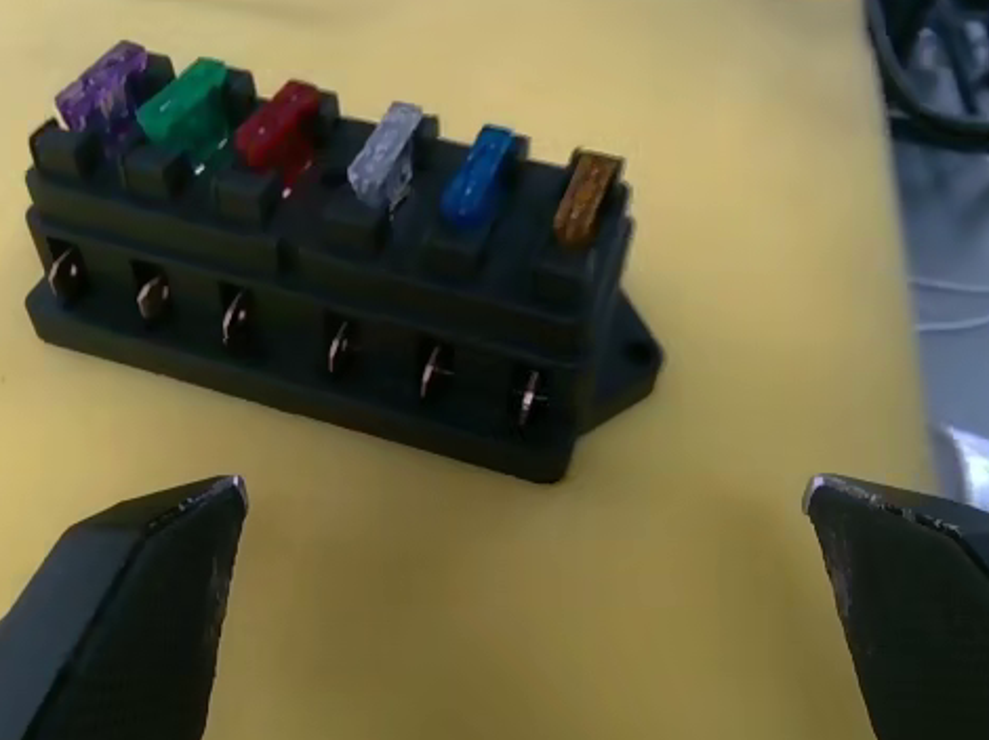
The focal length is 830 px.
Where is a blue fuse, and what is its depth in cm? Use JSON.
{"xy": [470, 202], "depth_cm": 11.8}
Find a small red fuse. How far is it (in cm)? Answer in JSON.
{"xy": [272, 139], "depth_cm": 12.6}
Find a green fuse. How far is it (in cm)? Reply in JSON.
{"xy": [184, 118], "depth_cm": 13.0}
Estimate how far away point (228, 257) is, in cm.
12.7
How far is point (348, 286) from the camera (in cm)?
12.4
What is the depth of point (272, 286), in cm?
12.7
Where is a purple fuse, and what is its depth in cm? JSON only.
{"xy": [95, 104], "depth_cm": 13.2}
